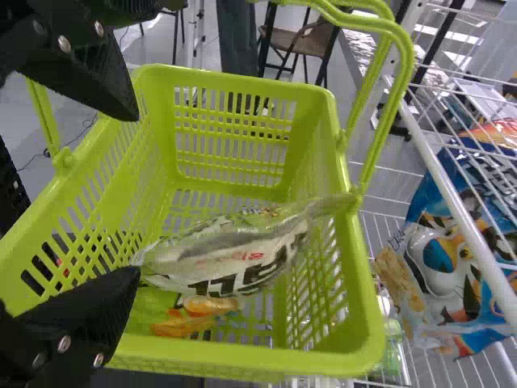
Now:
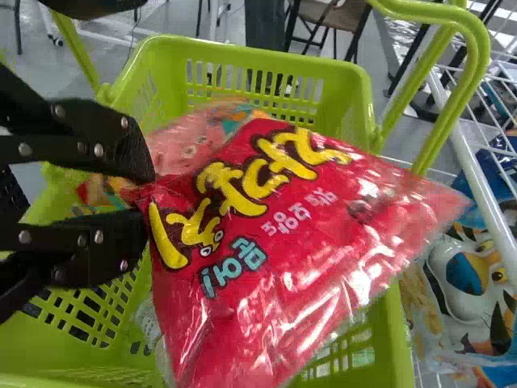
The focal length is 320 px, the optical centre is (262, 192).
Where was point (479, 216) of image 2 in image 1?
[445, 207]
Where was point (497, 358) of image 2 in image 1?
[471, 323]
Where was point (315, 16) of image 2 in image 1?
[285, 44]
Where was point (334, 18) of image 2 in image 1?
[303, 46]
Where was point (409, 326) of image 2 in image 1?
[397, 310]
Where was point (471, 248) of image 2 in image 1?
[441, 233]
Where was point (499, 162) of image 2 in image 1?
[456, 159]
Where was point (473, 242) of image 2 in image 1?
[442, 228]
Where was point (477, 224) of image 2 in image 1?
[443, 213]
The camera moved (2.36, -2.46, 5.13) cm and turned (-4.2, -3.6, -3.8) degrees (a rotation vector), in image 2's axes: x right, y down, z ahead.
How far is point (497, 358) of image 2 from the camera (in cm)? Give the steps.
Match in image 1: (471, 323)
Lens distortion: small
Corrected for the turn = (471, 323) rotated by (4.2, 3.6, 3.8) degrees = (486, 316)
Parallax in y = 316 - 358 = -42 px
Pixels from centre = 316 - 192 = 124 px
Depth = (focal length * move down - pixels from centre * move ahead) / parallax = (320 * (-2.46) - 124 * 5.13) / (-42) = (-787.2 - 636.12) / (-42) = -1423.32 / (-42) = 33.9 cm
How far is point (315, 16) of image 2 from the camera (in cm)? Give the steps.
Match in image 1: (285, 44)
Lens distortion: small
Corrected for the turn = (285, 44) rotated by (4.2, 3.6, 3.8) degrees = (318, 16)
Parallax in x = 318 - 315 = 3 px, too small to triangulate
Depth by eye ≈ 186.2 cm
